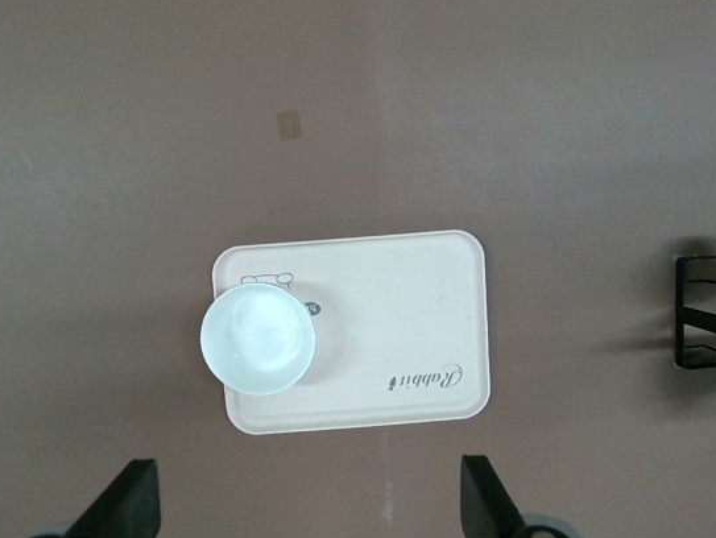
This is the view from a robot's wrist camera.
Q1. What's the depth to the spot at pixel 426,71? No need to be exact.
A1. 56 centimetres

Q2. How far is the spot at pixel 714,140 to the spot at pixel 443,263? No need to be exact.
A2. 33 centimetres

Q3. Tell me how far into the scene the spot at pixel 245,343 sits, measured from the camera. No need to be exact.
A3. 57 centimetres

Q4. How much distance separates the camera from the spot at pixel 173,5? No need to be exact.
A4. 54 centimetres

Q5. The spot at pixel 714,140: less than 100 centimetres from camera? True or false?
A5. true

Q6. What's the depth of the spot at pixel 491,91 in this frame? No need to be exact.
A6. 56 centimetres

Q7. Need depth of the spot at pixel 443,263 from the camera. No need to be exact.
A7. 58 centimetres

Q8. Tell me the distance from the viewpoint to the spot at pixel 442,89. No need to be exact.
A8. 56 centimetres

